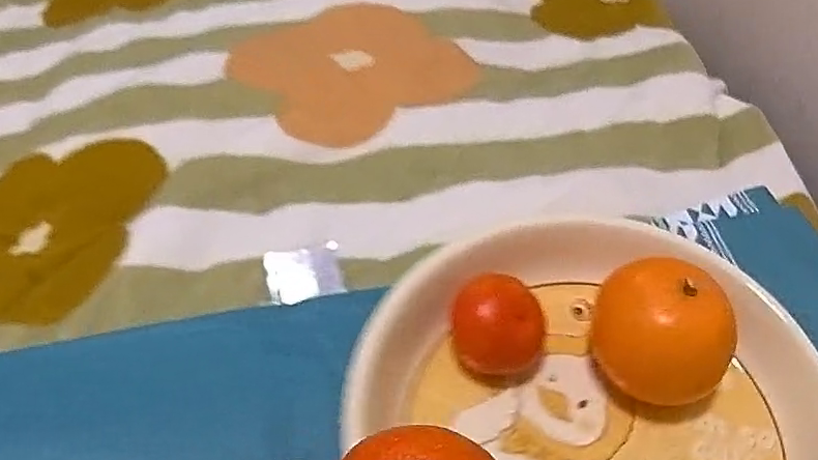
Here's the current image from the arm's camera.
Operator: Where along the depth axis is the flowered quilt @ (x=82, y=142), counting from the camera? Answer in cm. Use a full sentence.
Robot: Measured from the camera, the flowered quilt @ (x=82, y=142) is 59.3 cm away.
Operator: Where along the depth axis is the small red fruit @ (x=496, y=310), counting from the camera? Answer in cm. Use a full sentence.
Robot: Measured from the camera, the small red fruit @ (x=496, y=310) is 23.4 cm away.
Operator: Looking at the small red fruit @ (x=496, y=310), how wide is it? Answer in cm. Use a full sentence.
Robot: In reality, the small red fruit @ (x=496, y=310) is 3.5 cm wide.
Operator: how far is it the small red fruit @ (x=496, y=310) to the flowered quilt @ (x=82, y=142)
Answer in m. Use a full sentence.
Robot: The direct distance between the small red fruit @ (x=496, y=310) and the flowered quilt @ (x=82, y=142) works out to 0.560 m.
